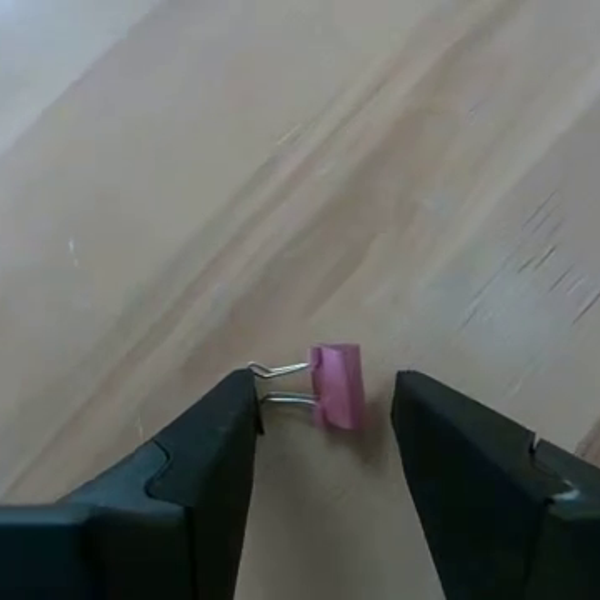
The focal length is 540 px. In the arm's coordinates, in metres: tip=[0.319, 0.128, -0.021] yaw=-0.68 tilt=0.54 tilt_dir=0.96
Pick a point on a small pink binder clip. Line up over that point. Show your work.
Small pink binder clip: at (332, 387)
Where the gripper would land: (335, 398)
Error right in the image ≈ -0.001 m
Error up in the image ≈ 0.002 m
Image right, in the arm's axes = (cos(yaw), sin(yaw)) = (cos(-0.68), sin(-0.68)) = (0.778, -0.629)
Image up, in the arm's axes = (-sin(yaw), cos(yaw)) = (0.629, 0.778)
Move = error right * image right + error up * image up = -0.001 * (0.778, -0.629) + 0.002 * (0.629, 0.778) = (0.000, 0.002) m
Target = tip + move = (0.319, 0.128) + (0.000, 0.002) = (0.319, 0.130) m
Distance to move = sqrt(0.000^2 + 0.002^2) = 0.002 m
Lined up before moving (within 0.02 m)? 0.002 < 0.02, so yes
